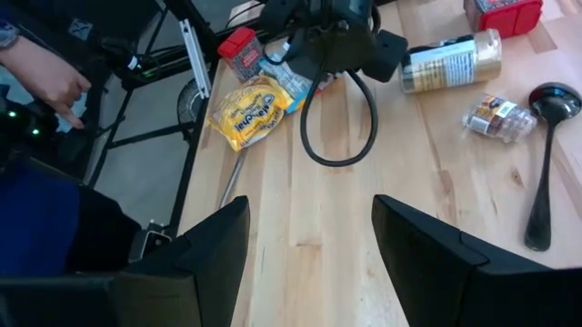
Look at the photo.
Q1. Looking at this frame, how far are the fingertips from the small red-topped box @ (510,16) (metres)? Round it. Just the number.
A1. 0.42

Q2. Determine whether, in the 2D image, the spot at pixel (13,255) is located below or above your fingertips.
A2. below

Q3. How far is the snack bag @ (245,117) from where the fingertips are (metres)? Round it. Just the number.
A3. 0.37

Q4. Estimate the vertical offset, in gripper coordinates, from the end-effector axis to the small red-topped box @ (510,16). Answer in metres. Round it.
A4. up by 0.10

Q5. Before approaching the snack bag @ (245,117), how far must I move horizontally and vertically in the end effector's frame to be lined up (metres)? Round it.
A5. left by 0.08 / down by 0.04

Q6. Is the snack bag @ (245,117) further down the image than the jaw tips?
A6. no

